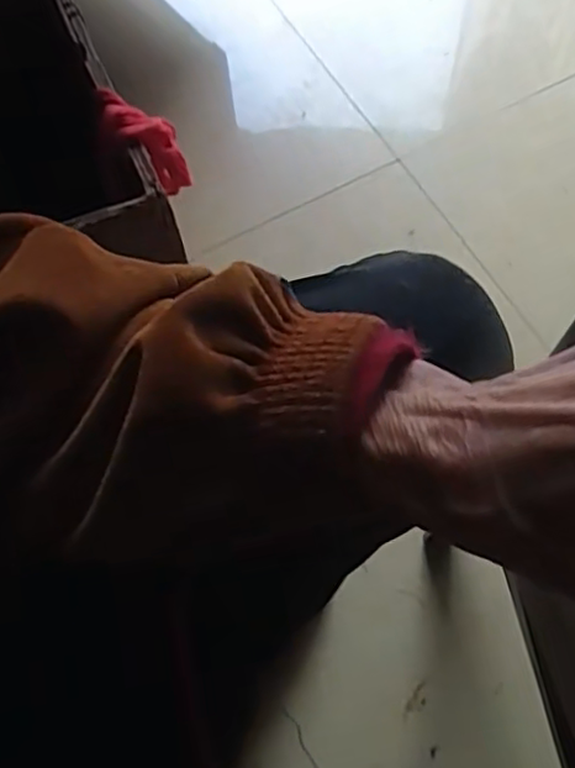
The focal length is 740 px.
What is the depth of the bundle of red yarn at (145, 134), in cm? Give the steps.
Edges: (97, 99), (191, 177)
Actual size ≈ 8.6 cm
Size in pixels = √((191 − 97)² + (177 − 99)²) = 122 px
Distance = focal length × actual size ÷ size in pixels = 740 × 8.6 ÷ 122 = 52.2 cm
